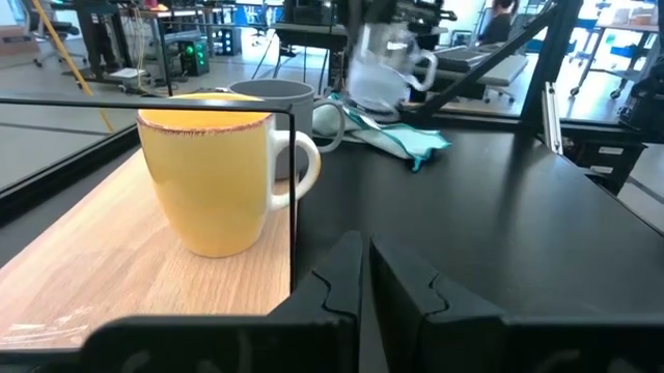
- Judging by depth only, is the orange cup located at (x=213, y=176) nearer to the viewer than the surface at (x=332, y=34)? (Y/N)
- Y
- which of the surface at (x=549, y=46) and the surface at (x=64, y=24) does the camera see from farther away
Use a full sentence.
- In terms of distance to the camera, between the surface at (x=549, y=46) and the surface at (x=64, y=24) the larger belongs to the surface at (x=64, y=24).
- Between the surface at (x=569, y=283) and the surface at (x=141, y=52), which is at greater depth? Use a full sentence.
- Of the pair the surface at (x=569, y=283) and the surface at (x=141, y=52), the one farther out is the surface at (x=141, y=52).
